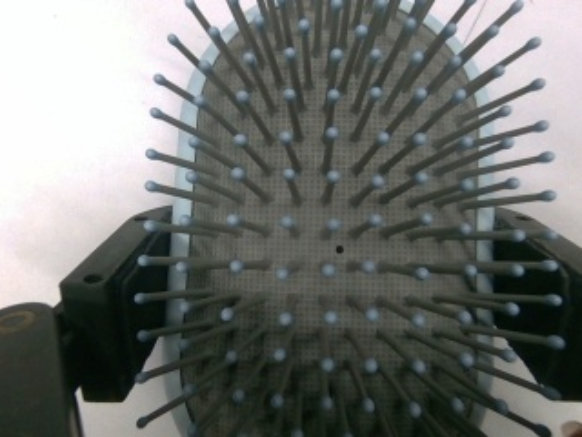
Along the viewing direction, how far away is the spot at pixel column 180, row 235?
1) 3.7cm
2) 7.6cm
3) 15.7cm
2
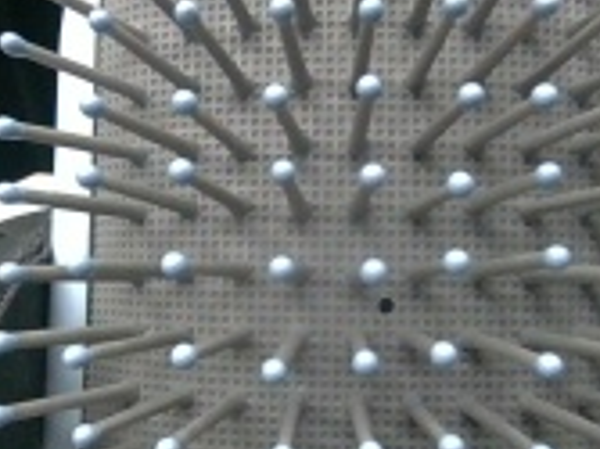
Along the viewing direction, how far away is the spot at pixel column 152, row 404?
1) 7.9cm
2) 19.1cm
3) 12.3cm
1
